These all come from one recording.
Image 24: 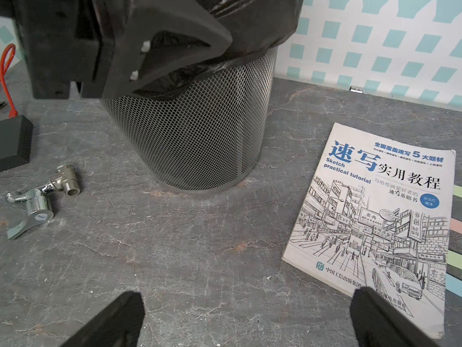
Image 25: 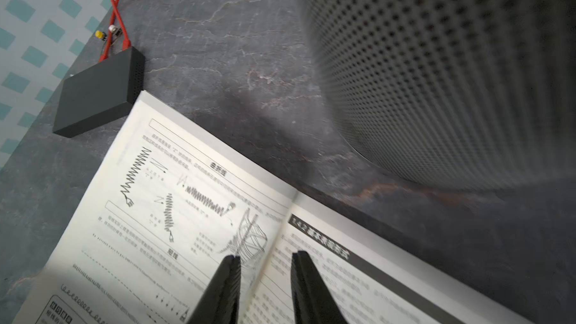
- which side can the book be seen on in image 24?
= right
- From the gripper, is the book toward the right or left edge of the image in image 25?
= left
